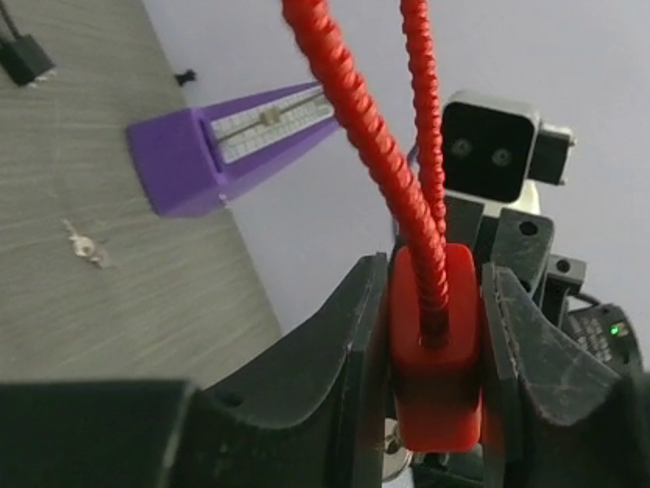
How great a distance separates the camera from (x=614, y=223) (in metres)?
0.749

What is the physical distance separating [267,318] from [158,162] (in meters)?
0.230

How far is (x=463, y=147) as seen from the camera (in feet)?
0.934

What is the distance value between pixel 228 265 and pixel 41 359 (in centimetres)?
29.7

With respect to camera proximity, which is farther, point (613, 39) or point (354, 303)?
point (613, 39)

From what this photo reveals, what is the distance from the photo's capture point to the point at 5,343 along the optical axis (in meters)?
0.453

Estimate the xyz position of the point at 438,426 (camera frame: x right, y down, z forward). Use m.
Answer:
(0.022, 0.035, 0.130)

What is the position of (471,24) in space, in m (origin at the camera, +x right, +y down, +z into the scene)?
(0.171, -0.257, 0.756)

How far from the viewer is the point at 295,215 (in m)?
0.830

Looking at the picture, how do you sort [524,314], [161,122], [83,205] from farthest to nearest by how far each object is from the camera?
[161,122]
[83,205]
[524,314]

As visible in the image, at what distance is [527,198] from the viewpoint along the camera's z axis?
0.957 feet

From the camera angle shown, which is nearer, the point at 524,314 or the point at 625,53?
the point at 524,314

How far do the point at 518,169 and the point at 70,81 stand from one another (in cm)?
46.4

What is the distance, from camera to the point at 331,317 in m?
0.108

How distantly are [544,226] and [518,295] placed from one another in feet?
0.488

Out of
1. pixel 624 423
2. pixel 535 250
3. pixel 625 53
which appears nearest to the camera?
pixel 624 423

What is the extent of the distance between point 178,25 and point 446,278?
79.4 centimetres

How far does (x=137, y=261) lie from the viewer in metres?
0.610

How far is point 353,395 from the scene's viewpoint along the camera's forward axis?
92mm

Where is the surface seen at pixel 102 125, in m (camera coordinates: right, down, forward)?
(-0.196, -0.108, 0.640)

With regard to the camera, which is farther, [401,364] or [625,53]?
[625,53]

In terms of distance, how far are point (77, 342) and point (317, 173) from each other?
1.253ft

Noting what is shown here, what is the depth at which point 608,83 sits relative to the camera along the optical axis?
28.66 inches
